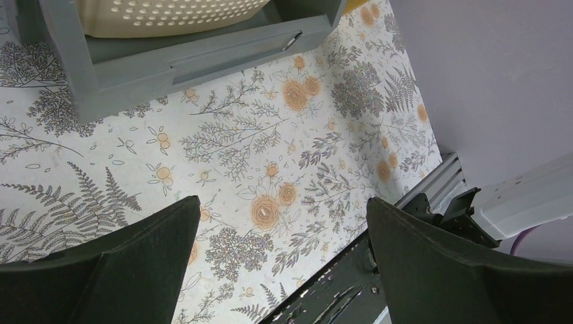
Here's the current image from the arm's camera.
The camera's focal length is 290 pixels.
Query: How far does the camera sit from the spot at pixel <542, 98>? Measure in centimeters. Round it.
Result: 57
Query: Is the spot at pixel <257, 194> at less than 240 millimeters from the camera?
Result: no
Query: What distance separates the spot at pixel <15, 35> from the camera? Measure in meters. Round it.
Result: 0.24
